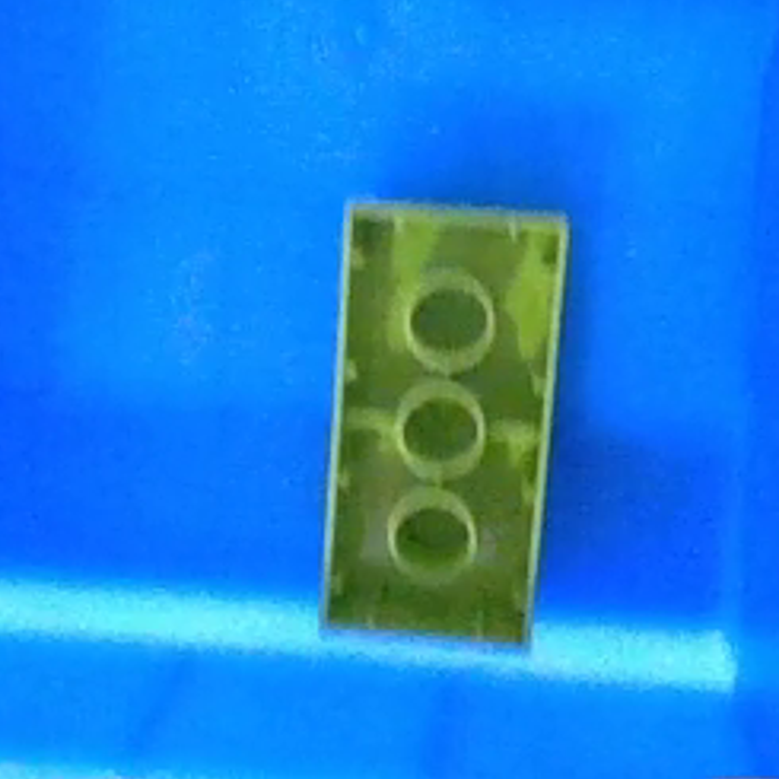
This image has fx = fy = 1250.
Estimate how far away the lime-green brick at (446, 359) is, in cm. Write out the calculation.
Physical size ≈ 6.3 cm
Opposite edges: (424, 634), (459, 209)
Size in pixels = √((459 - 424)² + (634 - 209)²) = 426 px
Depth = focal length × physical size / size in pixels = 1250 × 6.3 / 426 = 18.5 cm
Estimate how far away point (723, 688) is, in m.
0.187
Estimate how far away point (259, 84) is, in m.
0.199
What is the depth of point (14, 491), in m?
0.211
